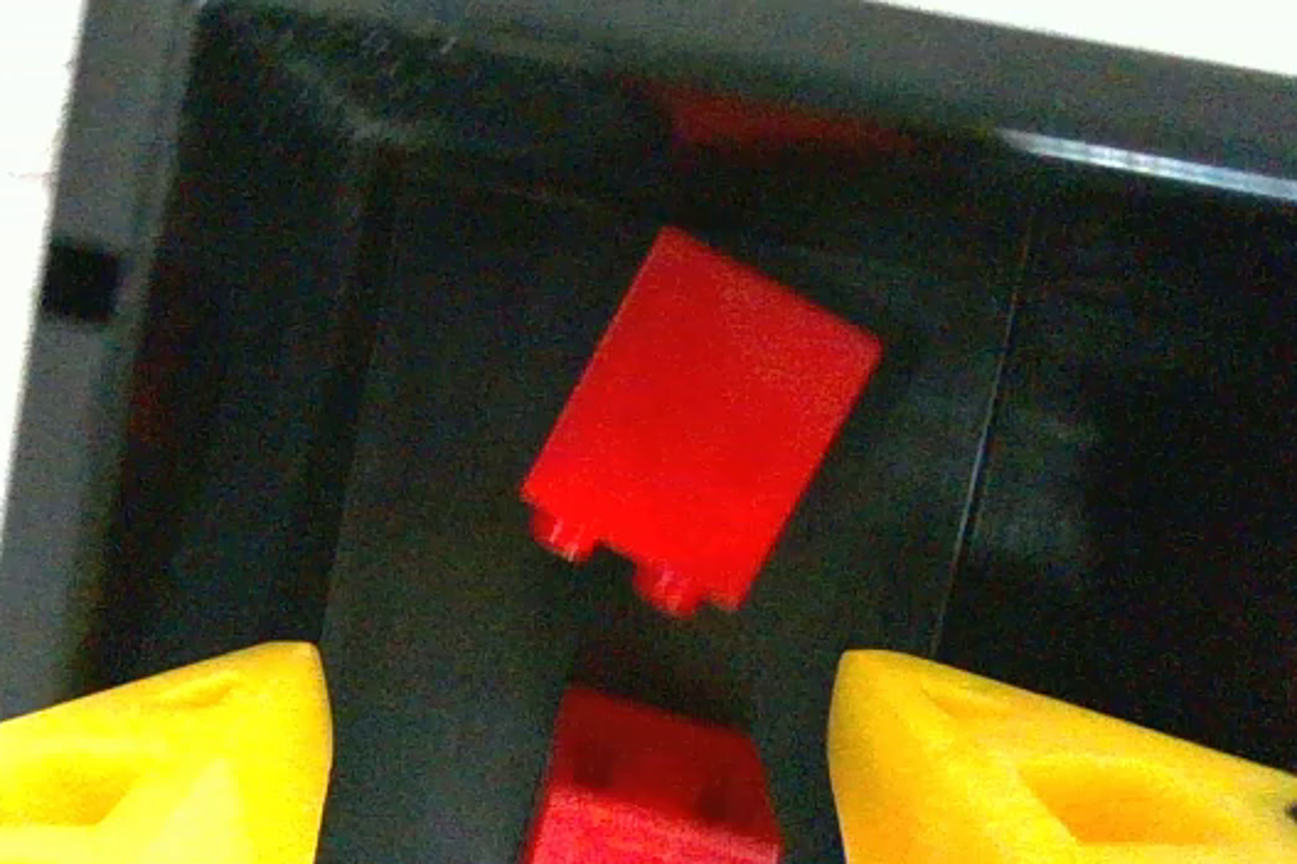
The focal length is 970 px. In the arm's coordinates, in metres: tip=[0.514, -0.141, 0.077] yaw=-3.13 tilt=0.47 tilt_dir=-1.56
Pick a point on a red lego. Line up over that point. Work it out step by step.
Red lego: pixel (653, 852)
Spot straight below the gripper: (582, 568)
Gap right in the picture: about 0.010 m
Gap up in the picture: about -0.029 m
Picture right, in the arm's axes = (cos(yaw), sin(yaw)) = (cos(-3.13), sin(-3.13)) = (-1.000, -0.012)
Picture up, in the arm's axes = (-sin(yaw), cos(yaw)) = (0.012, -1.000)
Move = gap right * picture right + gap up * picture up = 0.010 * (-1.000, -0.012) + (-0.029) * (0.012, -1.000) = (-0.010, 0.029) m
New position = tip + move = (0.514, -0.141) + (-0.010, 0.029) = (0.504, -0.112) m
Length of the move = sqrt((-0.010)^2 + 0.029^2) = 0.031 m
Lined up to begin with (within 0.02 m)? 0.031 >= 0.02, so no
